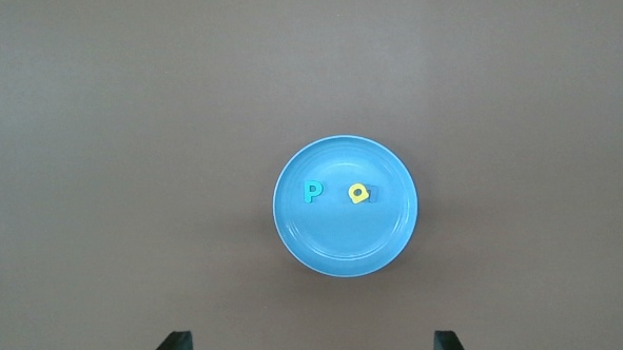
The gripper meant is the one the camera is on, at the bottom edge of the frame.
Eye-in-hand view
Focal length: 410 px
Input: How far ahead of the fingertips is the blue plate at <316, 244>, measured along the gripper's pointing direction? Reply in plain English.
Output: To be level with the blue plate at <316, 244>, the gripper must still advance 41.3 centimeters.
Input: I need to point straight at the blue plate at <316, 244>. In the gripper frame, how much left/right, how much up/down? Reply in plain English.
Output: To center the blue plate at <316, 244> on the tool axis, the gripper moves 2.4 centimeters to the left and 5.7 centimeters down.
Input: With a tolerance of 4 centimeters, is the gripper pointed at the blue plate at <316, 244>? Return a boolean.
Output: false
